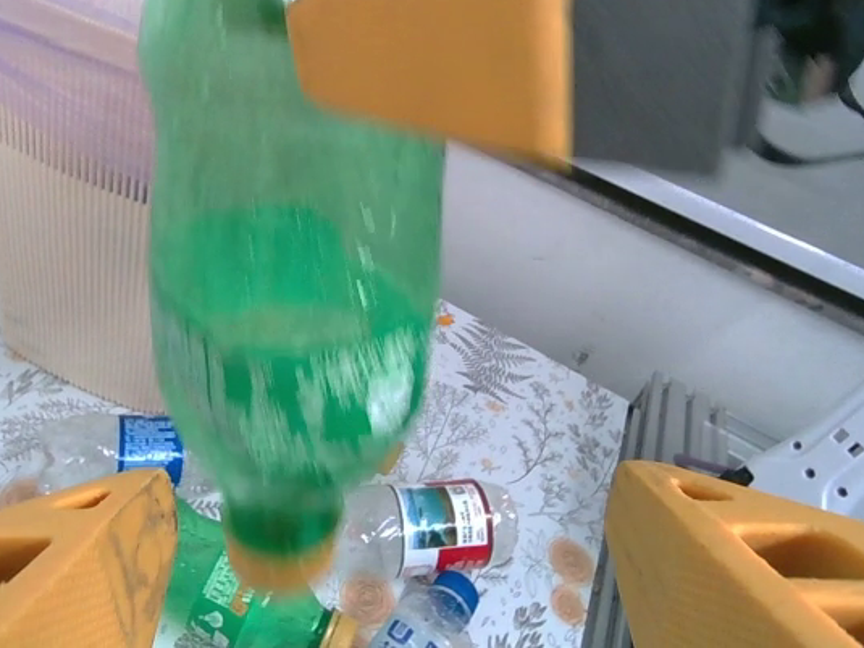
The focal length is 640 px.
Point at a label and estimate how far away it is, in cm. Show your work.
Position in the image: (446, 517)
Endpoints: (404, 531), (491, 521)
Size in the image = √((491 − 404)² + (531 − 521)²) = 88 px
Physical size ≈ 6.2 cm
Depth = focal length × physical size ÷ size in the image = 640 × 6.2 ÷ 88 = 45.1 cm
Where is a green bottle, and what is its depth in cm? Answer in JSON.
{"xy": [210, 611], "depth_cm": 35.4}
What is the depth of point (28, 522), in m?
0.07
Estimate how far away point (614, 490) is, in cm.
9.1
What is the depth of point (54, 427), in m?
0.42
